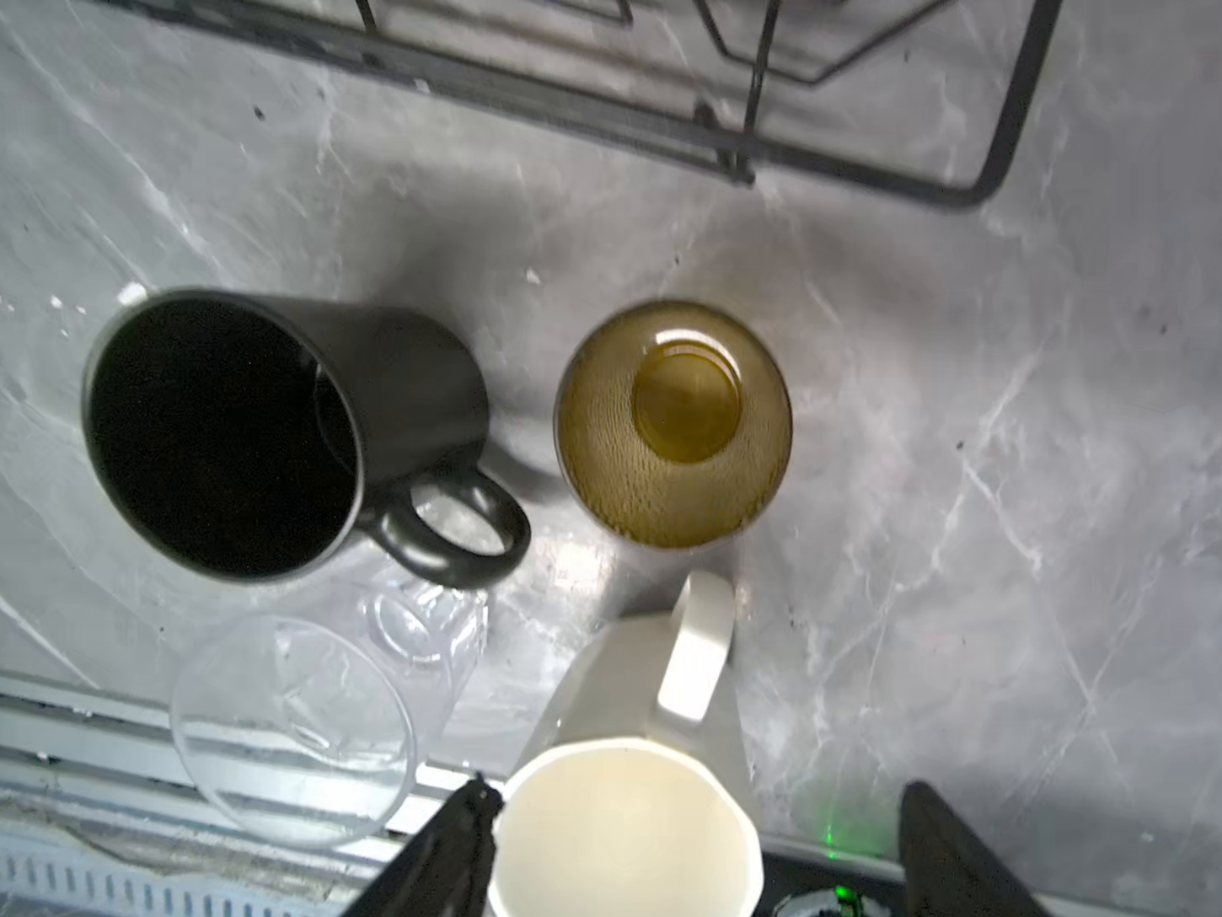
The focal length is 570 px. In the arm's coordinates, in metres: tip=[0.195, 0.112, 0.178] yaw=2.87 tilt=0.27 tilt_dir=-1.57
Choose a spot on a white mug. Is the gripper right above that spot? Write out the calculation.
White mug: at (626, 887)
Going straight down, the gripper lands at: (701, 620)
Gap right in the picture ≈ -0.026 m
Gap up in the picture ≈ -0.097 m
Picture right, in the arm's axes = (cos(yaw), sin(yaw)) = (cos(2.87), sin(2.87)) = (-0.963, 0.268)
Picture up, in the arm's axes = (-sin(yaw), cos(yaw)) = (-0.268, -0.963)
Move = gap right * picture right + gap up * picture up = -0.026 * (-0.963, 0.268) + (-0.097) * (-0.268, -0.963) = (0.051, 0.086) m
Target = tip + move = (0.195, 0.112) + (0.051, 0.086) = (0.246, 0.198) m
Length of the move = sqrt(0.051^2 + 0.086^2) = 0.100 m
Lined up (within 0.02 m)? 0.100 >= 0.02, so no
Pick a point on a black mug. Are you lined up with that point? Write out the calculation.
Black mug: at (272, 415)
Going straight down, the gripper lands at: (701, 620)
Gap right in the picture ≈ -0.171 m
Gap up in the picture ≈ 0.050 m
Picture right, in the arm's axes = (cos(yaw), sin(yaw)) = (cos(2.87), sin(2.87)) = (-0.963, 0.268)
Picture up, in the arm's axes = (-sin(yaw), cos(yaw)) = (-0.268, -0.963)
Move = gap right * picture right + gap up * picture up = -0.171 * (-0.963, 0.268) + 0.050 * (-0.268, -0.963) = (0.151, -0.094) m
Target = tip + move = (0.195, 0.112) + (0.151, -0.094) = (0.346, 0.018) m
Length of the move = sqrt(0.151^2 + (-0.094)^2) = 0.178 m
Lined up (within 0.02 m)? 0.178 >= 0.02, so no
